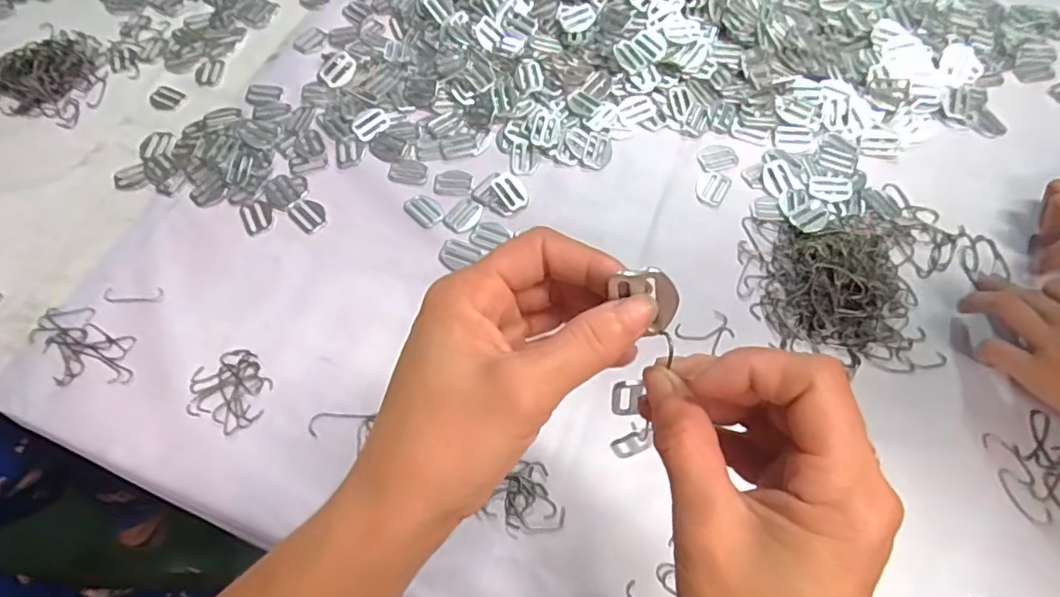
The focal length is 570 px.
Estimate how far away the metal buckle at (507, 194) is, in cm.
47.1
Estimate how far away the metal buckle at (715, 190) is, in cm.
47.3
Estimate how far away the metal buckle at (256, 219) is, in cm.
46.1
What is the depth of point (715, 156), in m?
0.48
